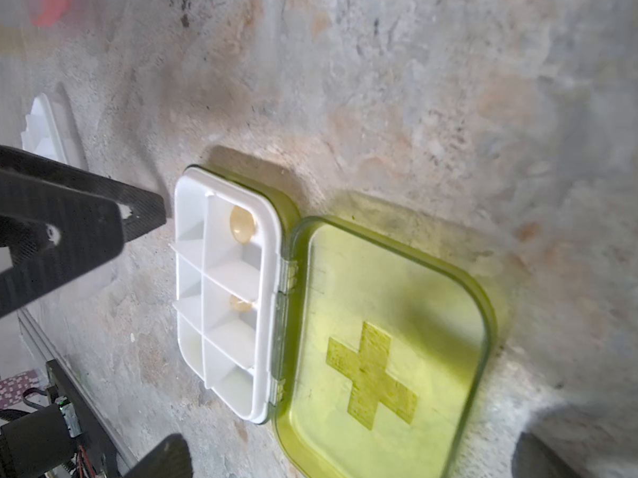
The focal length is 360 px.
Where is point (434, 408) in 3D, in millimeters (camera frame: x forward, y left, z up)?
(108, -36, -50)

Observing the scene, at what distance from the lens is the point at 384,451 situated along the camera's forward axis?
125 millimetres

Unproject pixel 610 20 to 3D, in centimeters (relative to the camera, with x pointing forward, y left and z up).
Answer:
(6.6, -5.7, 4.0)

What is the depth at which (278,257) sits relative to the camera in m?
0.14

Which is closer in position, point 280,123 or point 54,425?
point 280,123

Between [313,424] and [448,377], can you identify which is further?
[313,424]

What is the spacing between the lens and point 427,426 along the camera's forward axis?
11.1cm

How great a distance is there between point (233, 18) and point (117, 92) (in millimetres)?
120

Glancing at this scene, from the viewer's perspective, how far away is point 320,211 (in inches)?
5.05

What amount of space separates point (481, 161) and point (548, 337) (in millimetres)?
44

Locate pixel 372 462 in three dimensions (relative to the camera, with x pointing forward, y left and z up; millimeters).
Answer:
(131, -20, -78)

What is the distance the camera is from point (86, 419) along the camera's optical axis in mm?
407

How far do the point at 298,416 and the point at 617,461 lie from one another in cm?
11.4

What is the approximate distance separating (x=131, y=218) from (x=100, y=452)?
0.971ft

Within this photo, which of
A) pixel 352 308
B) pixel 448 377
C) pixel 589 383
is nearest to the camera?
pixel 589 383

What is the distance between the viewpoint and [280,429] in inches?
6.34

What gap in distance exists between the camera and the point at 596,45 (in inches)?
2.69

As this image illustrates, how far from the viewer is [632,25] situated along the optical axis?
0.06 metres

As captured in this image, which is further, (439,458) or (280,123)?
(280,123)

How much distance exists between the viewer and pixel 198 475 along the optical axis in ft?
0.81

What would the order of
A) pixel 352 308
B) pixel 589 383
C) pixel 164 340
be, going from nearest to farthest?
pixel 589 383 < pixel 352 308 < pixel 164 340

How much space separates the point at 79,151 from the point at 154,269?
0.12 m

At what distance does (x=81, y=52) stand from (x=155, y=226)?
0.430 feet
